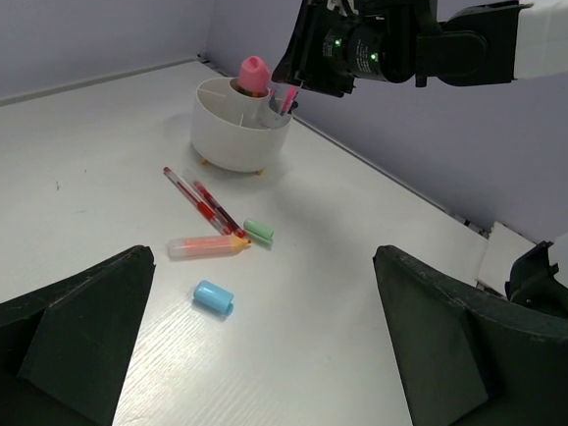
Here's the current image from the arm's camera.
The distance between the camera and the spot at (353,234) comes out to 578 mm.
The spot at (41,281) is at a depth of 377 mm.
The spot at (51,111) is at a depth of 571 mm.
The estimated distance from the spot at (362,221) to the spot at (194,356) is 340 mm.
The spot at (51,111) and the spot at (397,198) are 581 mm apart.
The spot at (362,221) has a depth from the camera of 606 mm.
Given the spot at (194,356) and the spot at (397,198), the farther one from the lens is the spot at (397,198).
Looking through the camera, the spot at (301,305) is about 454 mm away.
